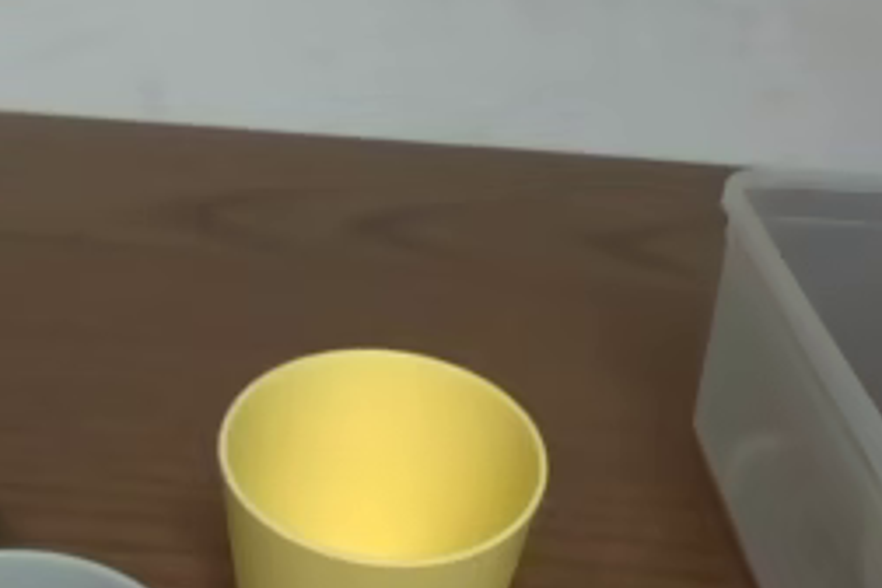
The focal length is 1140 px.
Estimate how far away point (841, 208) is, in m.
0.383
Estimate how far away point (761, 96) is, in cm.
61.0
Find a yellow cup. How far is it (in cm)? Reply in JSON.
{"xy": [383, 456], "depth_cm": 30.2}
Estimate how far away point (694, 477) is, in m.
0.407
